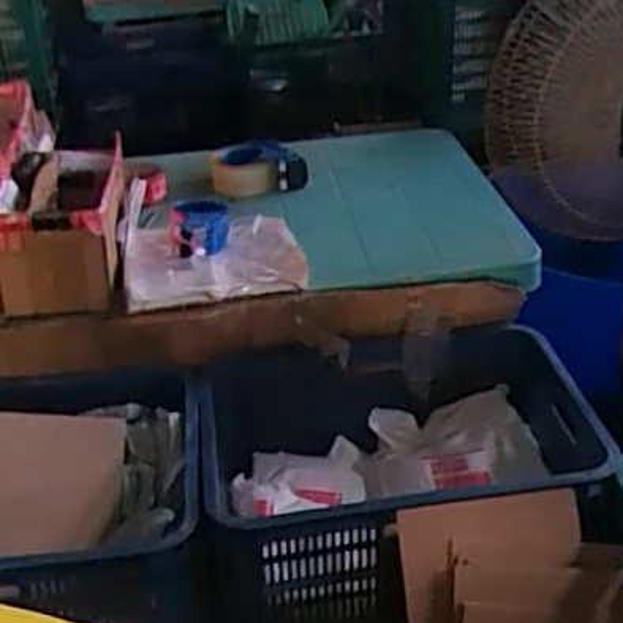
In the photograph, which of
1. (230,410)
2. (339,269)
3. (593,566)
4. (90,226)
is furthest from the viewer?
(339,269)

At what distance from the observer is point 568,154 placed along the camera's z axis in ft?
4.21

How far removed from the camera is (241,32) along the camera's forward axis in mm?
2801

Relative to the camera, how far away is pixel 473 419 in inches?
55.92

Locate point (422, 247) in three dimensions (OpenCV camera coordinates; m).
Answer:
(0.186, -0.107, 1.529)

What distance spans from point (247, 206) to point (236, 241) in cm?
18.5

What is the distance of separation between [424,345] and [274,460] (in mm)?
294

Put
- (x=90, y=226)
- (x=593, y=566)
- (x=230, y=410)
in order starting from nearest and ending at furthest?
1. (x=593, y=566)
2. (x=90, y=226)
3. (x=230, y=410)

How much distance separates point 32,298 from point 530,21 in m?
0.76

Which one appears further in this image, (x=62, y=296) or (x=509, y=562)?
(x=62, y=296)

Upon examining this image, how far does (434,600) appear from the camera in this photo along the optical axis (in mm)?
1076

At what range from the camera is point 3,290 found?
127.9 centimetres

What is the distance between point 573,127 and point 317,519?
0.62 metres

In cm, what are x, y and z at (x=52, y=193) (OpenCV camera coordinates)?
(-37.8, -17.2, 134.7)

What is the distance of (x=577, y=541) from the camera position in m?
1.08

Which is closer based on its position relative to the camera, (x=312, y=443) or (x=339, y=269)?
(x=312, y=443)

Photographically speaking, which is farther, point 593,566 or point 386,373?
point 386,373

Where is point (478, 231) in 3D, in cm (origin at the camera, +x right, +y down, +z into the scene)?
(27.5, -13.1, 150.6)

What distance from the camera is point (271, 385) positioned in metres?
1.35

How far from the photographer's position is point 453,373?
1.43 m

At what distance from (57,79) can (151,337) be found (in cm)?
162.4

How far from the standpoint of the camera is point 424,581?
42.67 inches

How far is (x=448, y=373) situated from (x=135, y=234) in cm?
53.5
